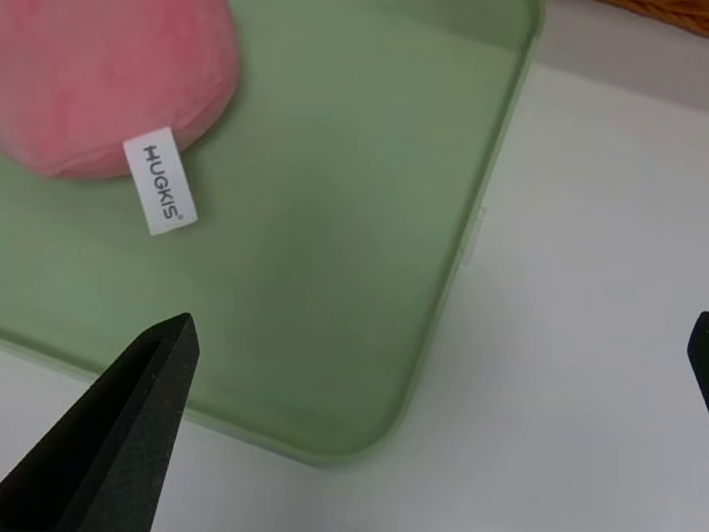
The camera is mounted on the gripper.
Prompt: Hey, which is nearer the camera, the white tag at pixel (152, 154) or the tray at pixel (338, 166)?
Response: The white tag

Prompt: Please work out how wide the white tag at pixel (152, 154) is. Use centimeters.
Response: 2.1 centimetres

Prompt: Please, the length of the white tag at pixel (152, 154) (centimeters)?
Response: 4.0 centimetres

